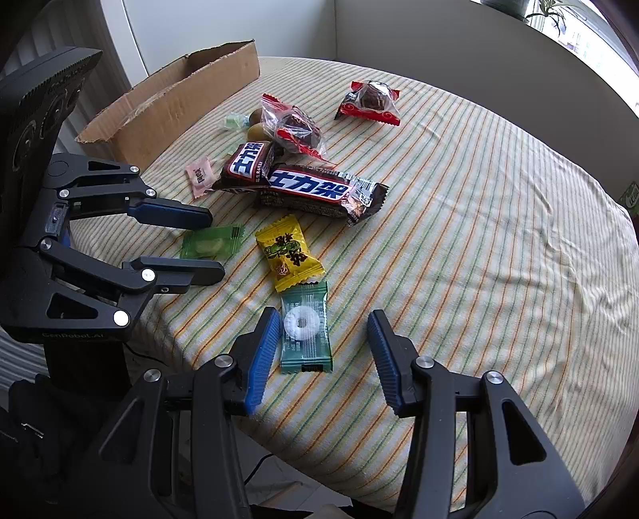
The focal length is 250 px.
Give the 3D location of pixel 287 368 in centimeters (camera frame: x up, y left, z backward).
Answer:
(-5.8, 1.6, -11.2)

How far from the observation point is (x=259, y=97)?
258mm

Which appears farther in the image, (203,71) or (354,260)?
(203,71)

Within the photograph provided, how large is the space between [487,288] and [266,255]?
137 millimetres

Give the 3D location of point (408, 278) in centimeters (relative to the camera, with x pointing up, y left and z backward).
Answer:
(-1.5, -5.0, -13.4)

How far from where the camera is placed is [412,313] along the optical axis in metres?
0.124

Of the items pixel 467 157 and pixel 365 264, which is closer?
pixel 365 264

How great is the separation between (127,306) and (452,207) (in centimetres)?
20.6

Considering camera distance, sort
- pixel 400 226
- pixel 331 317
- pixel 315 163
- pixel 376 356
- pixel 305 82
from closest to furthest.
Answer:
1. pixel 376 356
2. pixel 331 317
3. pixel 400 226
4. pixel 315 163
5. pixel 305 82

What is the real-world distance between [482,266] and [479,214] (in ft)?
0.150

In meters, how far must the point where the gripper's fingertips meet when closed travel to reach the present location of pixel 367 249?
0.049

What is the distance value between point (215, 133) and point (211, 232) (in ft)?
0.436

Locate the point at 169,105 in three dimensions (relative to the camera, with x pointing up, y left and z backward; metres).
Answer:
(0.153, 0.158, -0.188)

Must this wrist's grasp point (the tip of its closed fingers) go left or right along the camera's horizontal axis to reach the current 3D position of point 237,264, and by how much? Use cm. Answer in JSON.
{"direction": "left", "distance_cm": 5.2}

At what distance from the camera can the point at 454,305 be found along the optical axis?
4.87 inches

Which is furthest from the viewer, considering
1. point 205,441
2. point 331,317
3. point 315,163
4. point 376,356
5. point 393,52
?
point 393,52

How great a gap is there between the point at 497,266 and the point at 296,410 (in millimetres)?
149

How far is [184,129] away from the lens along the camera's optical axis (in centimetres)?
22.9

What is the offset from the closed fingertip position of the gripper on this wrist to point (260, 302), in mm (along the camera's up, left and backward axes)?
(9, 34, -2)

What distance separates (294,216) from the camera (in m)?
0.153

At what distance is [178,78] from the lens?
30.0 cm

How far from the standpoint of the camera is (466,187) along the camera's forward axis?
6.70 inches

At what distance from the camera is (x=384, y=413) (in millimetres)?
99

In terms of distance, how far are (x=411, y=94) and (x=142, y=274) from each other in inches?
12.99

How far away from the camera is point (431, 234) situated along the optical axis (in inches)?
5.81

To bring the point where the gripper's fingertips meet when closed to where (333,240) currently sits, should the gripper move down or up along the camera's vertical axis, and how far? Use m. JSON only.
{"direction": "up", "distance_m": 0.044}
